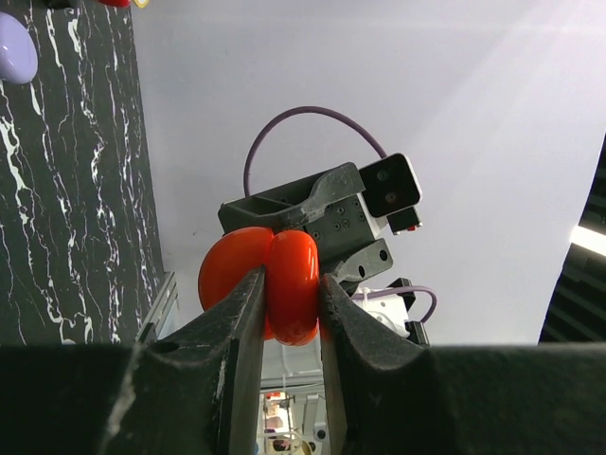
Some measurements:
Taking the surface at (460, 348) as the reference, the surface at (143, 72) is farther away by 63 cm.
Taking the surface at (345, 383) as the reference, the surface at (536, 250) is farther away by 81 cm.
Taking the surface at (406, 289) as the reference, the surface at (206, 69) is farther away by 22 cm.
From the lens, the surface at (564, 76) is about 74 cm away.
Taking depth into account, the surface at (564, 76) and the surface at (206, 69) are 71 cm apart.
